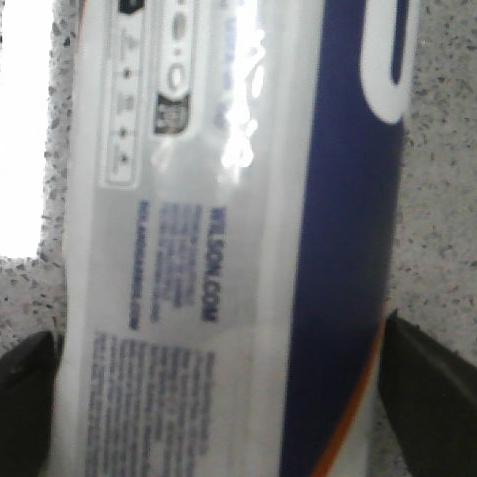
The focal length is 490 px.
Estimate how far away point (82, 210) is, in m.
0.087
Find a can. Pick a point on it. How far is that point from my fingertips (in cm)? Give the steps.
Where the fingertips would meet: at (222, 361), depth ≈ 11.7 cm
Can: at (238, 131), depth ≈ 7.6 cm
Ahead = object depth - fingertip depth = 7.6 - 11.7 = -4.1 cm
Right of the fingertips ≈ 0.1 cm
Down from the fingertips ≈ -4.7 cm
Distance = sqrt(ahead^2 + right^2 + down^2) = sqrt((-4.1)^2 + 0.1^2 + (-4.7)^2) = 6.2 cm
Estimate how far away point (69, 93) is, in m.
0.143
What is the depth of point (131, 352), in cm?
8.2
